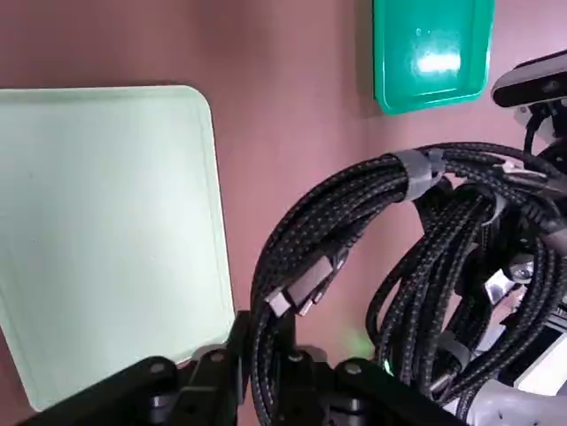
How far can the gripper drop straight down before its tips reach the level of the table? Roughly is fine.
The drop is 323 mm.
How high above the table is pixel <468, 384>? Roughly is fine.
Its height is 372 mm.
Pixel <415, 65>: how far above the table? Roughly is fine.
Its height is 27 mm.
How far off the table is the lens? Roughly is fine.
It's 444 mm up.
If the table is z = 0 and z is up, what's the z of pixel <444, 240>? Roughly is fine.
Its height is 363 mm.
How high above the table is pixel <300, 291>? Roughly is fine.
It's 350 mm up.
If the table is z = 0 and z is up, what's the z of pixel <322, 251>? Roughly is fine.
It's 347 mm up.
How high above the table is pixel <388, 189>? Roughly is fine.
Its height is 353 mm.
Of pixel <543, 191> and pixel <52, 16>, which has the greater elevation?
It's pixel <543, 191>.
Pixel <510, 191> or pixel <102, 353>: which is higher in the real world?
It's pixel <510, 191>.
